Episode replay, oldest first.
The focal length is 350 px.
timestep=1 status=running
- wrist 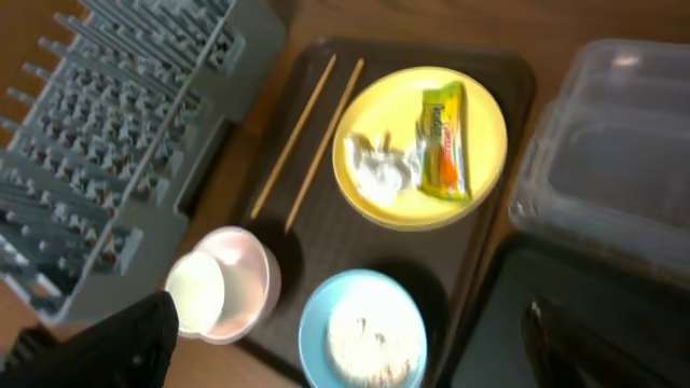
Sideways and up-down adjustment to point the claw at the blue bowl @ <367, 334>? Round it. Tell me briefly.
Roughly 2 cm to the right and 20 cm down.
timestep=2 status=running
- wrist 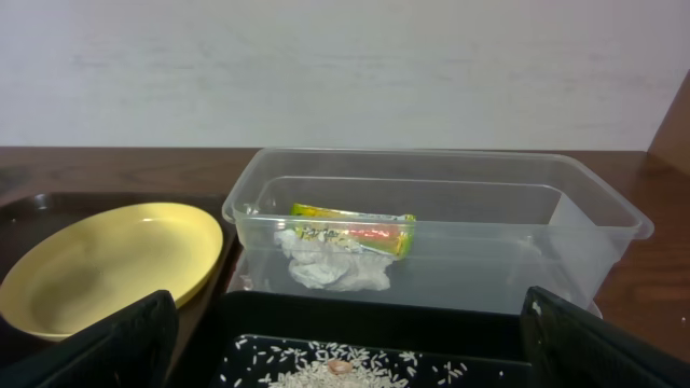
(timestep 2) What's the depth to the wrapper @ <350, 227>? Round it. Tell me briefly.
Approximately 26 cm.
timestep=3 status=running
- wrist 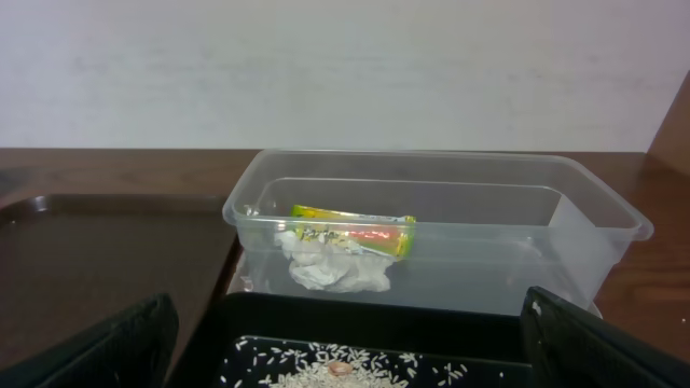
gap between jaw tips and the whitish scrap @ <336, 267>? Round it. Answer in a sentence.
I estimate 20 cm.
